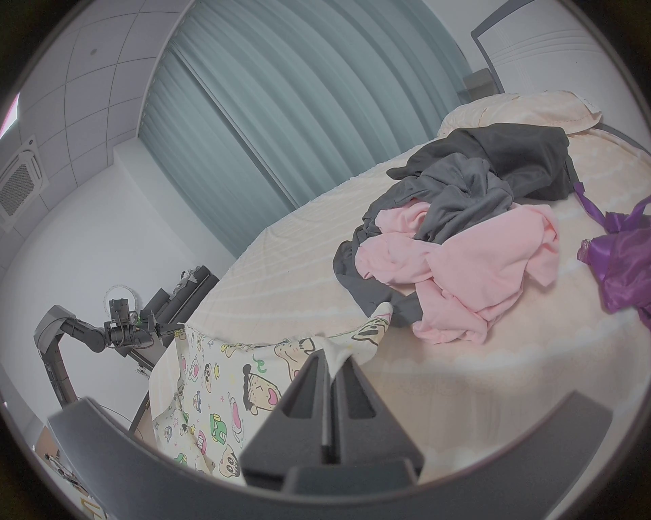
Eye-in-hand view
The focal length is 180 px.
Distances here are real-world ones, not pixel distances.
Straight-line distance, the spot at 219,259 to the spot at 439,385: 2.85 meters.
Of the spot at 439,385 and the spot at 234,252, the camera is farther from the spot at 234,252.
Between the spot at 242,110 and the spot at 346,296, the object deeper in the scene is the spot at 242,110.
